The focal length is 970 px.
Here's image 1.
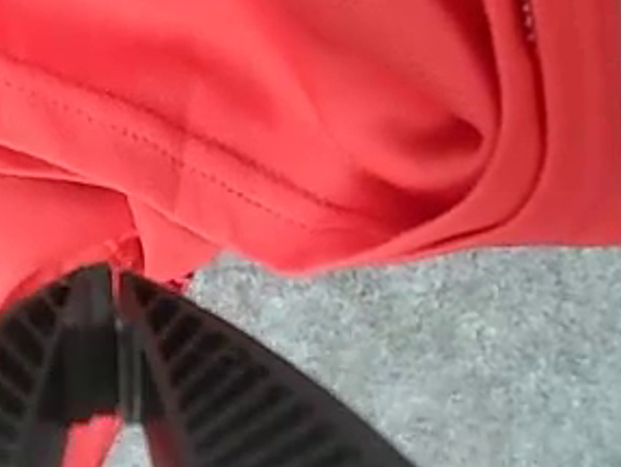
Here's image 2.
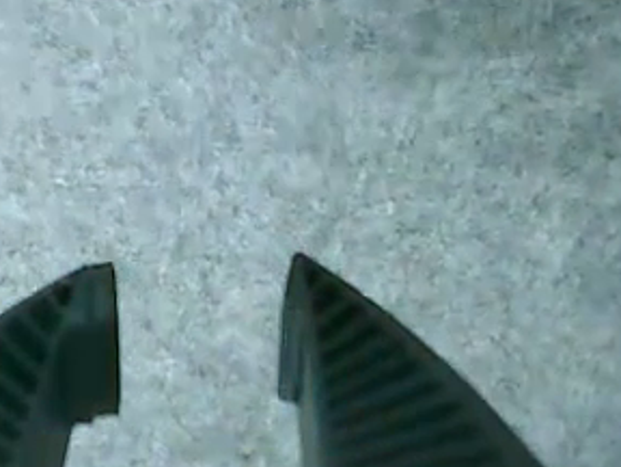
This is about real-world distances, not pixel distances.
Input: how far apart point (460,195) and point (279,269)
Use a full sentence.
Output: distance from point (460,195) to point (279,269) is roughly 1.9 inches
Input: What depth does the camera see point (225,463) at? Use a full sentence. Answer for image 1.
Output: The distance between the lens and point (225,463) is 3.7 inches.
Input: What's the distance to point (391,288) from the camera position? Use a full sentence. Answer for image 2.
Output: The range from the camera to point (391,288) is 9.7 inches.
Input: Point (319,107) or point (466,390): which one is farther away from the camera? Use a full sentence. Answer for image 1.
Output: Seen from the camera, of point (319,107) and point (466,390) the further one is point (466,390).
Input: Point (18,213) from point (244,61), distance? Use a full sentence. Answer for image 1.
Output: Measured in 3D, the distance from point (18,213) to point (244,61) is 2.1 inches.
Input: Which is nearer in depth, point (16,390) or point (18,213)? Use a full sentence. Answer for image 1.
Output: Between point (16,390) and point (18,213), the one closer to the camera is point (16,390).
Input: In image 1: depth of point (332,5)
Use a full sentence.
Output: Point (332,5) is at a depth of 6.1 inches.
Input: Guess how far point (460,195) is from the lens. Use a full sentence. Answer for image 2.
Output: Seen from the camera, point (460,195) lies at a depth of 9.5 inches.
